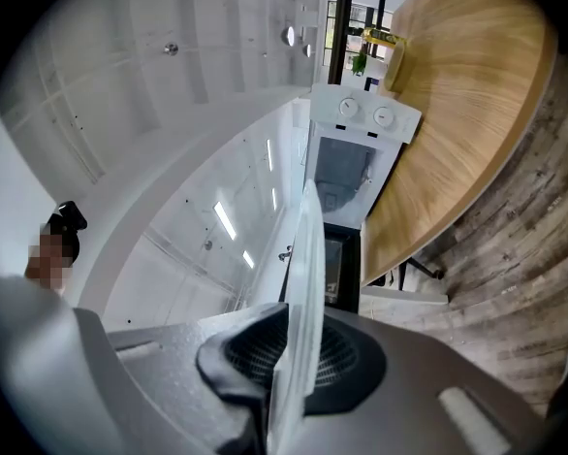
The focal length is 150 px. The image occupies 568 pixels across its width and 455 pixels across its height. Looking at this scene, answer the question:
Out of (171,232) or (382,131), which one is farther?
(171,232)

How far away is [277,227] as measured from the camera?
6.069 meters

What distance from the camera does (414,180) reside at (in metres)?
0.245

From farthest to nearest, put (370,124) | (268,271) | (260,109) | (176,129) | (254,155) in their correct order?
(268,271) → (254,155) → (260,109) → (176,129) → (370,124)

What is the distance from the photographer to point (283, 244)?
18.647 ft

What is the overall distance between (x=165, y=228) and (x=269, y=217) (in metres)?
4.001

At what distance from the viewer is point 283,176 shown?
5830 millimetres

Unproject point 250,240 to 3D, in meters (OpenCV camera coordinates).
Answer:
(-1.197, 0.447, 5.172)

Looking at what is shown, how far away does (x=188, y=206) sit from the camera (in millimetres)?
2821

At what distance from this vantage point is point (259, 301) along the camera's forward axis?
16.123ft

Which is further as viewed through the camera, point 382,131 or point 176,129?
point 176,129

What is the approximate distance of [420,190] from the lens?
223 millimetres

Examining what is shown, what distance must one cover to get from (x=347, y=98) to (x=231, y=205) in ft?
13.482

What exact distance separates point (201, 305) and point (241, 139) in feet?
15.351

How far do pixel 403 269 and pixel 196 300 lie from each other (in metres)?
4.287

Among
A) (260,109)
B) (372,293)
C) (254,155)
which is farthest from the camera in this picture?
(254,155)

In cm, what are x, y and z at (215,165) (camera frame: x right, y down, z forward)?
(-162.2, -145.9, 317.7)

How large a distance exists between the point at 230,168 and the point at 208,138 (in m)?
2.281

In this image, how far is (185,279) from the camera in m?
2.937

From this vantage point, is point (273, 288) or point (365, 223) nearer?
point (365, 223)

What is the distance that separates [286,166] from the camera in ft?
18.504

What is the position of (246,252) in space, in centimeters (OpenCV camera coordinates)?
(-132.7, 88.9, 509.1)

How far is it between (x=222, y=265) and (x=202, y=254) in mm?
954
